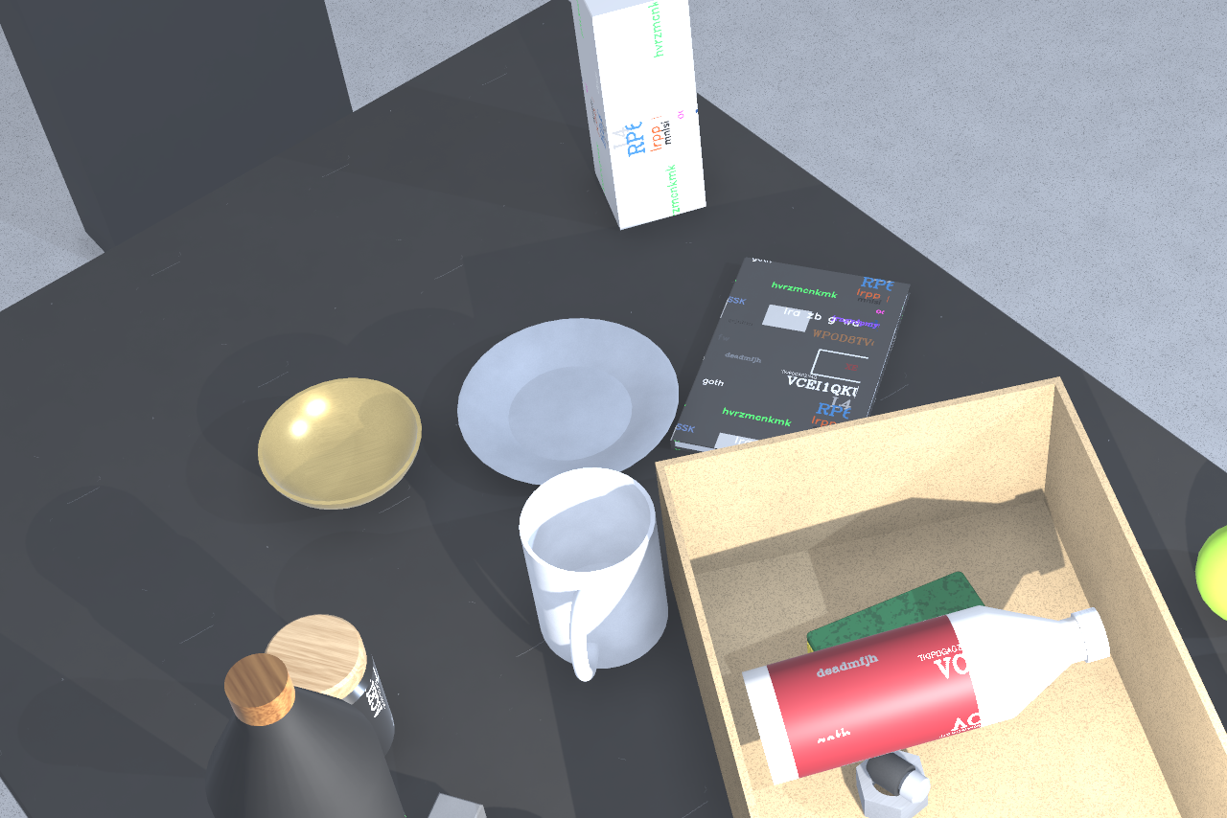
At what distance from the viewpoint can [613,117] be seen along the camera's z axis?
1.47 m

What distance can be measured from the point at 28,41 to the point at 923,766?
1.87 metres

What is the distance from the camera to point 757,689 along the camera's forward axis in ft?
3.78

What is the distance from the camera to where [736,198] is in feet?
5.14

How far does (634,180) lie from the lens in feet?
5.00

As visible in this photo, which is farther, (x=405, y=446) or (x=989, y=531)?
(x=405, y=446)

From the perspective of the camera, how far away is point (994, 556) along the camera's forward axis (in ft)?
4.32

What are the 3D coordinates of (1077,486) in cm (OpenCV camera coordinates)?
(29.0, 4.8, 125.1)

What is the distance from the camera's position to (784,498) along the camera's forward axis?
1.29m

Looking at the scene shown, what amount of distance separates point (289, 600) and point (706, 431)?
0.31 metres

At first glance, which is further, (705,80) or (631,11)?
(705,80)

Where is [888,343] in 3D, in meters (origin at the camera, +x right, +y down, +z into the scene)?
(0.197, -0.047, 1.439)

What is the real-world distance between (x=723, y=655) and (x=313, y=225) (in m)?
0.53

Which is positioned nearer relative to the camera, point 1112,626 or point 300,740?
point 300,740

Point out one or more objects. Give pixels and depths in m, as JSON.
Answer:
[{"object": "bottle", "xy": [912, 685], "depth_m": 1.140}, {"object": "mug", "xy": [590, 539], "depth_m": 1.323}]

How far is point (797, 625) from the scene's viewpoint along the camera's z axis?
1.29m

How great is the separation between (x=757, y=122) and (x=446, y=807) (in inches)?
78.43

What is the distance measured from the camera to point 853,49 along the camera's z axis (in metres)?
3.14
